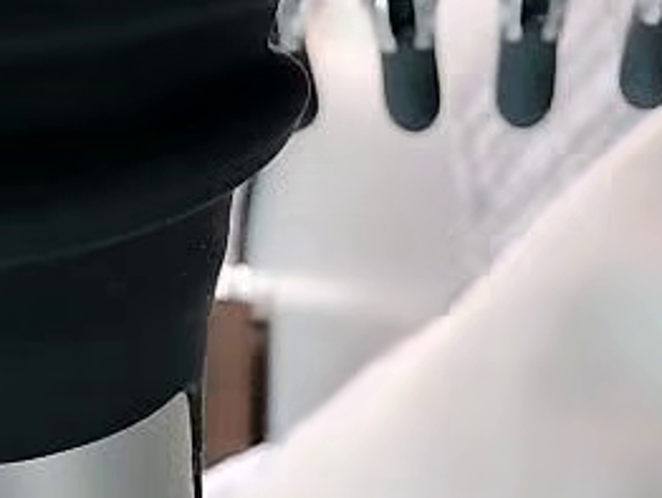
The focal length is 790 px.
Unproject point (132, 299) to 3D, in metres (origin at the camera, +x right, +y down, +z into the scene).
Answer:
(-0.015, 0.004, 0.062)

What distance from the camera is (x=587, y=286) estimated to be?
33.3cm

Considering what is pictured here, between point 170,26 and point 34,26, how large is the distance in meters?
0.010

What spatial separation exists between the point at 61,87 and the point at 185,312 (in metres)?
0.021

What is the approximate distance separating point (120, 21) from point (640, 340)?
29.5 centimetres

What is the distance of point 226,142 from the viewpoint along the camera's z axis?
0.063m

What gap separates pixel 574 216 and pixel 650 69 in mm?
211

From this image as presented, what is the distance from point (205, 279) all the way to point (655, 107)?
0.141 m

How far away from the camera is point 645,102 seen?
0.176 meters

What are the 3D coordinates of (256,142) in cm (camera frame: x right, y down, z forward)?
(-0.6, -0.9, 6.6)

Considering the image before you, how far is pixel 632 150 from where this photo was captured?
15.11 inches

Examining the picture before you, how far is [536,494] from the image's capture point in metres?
0.304

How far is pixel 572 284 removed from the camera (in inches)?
13.38

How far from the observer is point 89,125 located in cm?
5.6

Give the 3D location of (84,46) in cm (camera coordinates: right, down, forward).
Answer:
(-1.5, -1.3, 5.4)

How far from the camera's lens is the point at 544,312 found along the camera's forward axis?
0.341 metres

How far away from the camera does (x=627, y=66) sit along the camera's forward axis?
0.173 meters
